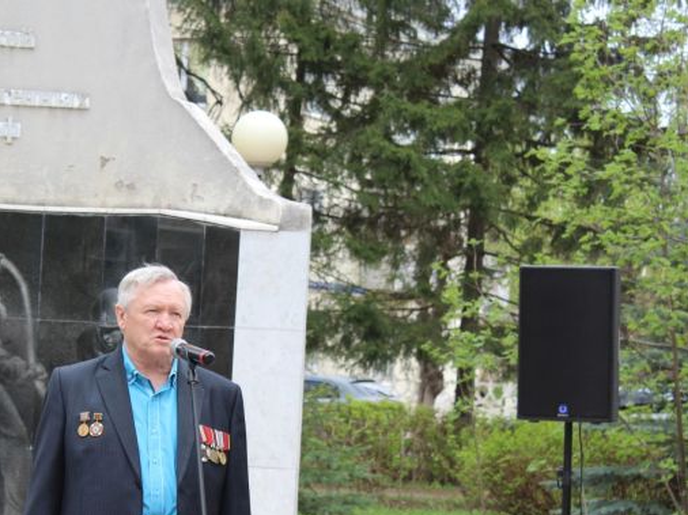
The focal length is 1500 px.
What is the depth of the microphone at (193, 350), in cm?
421.9
